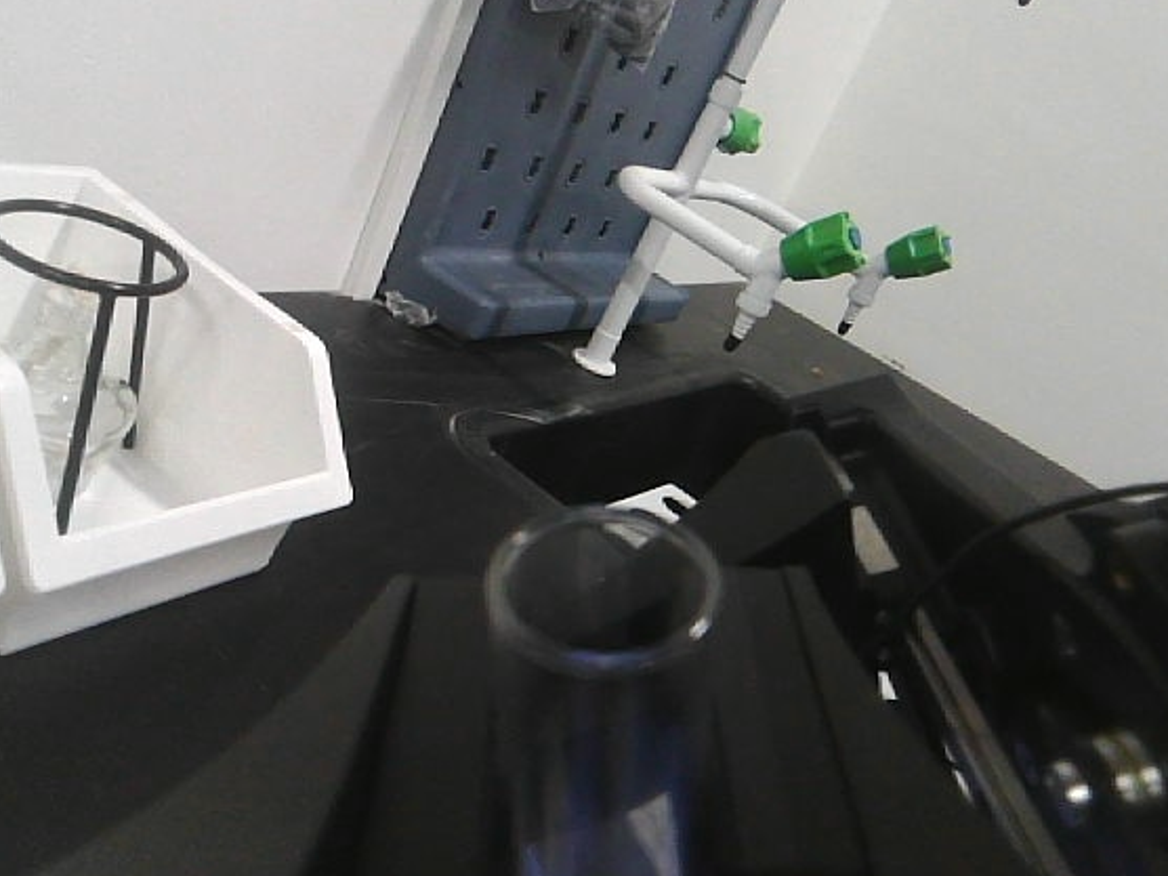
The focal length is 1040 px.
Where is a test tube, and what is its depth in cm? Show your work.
Position in the image: (601, 687)
Opposite edges: (498, 717), (708, 717)
Apparent size = 708 − 498 = 210 px
True size ≈ 1.7 cm
Distance = focal length × true size / apparent size = 1040 × 1.7 / 210 = 8.4 cm
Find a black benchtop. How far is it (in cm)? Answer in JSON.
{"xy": [402, 519], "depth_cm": 60.4}
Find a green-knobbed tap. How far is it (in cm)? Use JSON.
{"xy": [790, 238], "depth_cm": 72.8}
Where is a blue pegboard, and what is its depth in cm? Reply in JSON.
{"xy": [578, 131], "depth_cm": 96.5}
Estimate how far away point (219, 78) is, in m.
0.672
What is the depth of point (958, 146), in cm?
140.6
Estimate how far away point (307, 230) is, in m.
0.805
